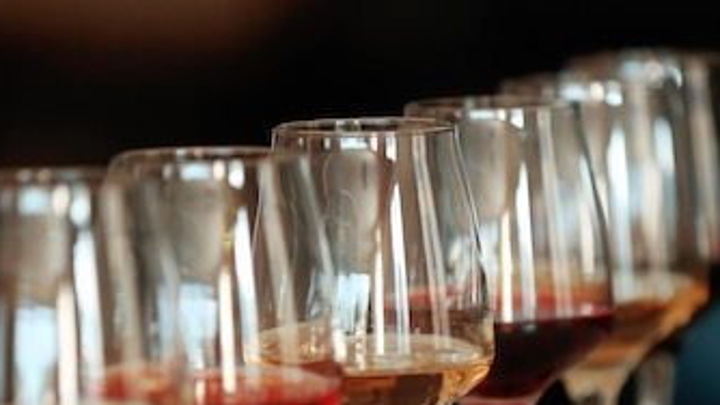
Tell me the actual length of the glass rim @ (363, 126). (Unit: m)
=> 0.06 m
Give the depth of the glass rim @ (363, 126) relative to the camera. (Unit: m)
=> 1.27 m
